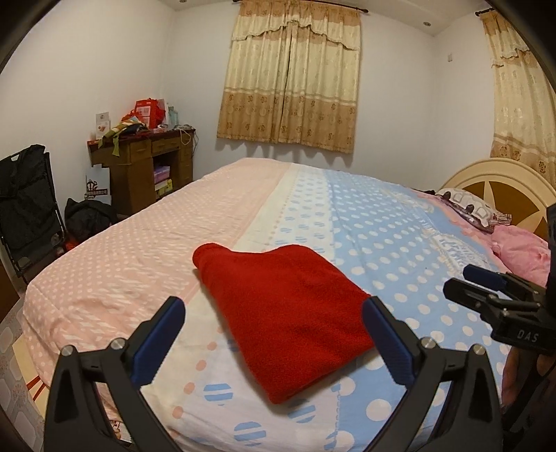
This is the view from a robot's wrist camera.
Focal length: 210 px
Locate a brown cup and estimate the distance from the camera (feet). No brown cup in view, so I can't say.
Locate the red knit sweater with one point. 288,313
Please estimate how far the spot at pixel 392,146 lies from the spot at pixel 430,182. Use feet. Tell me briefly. The distance from the spot at pixel 392,146 to the spot at pixel 430,182 is 2.0 feet.
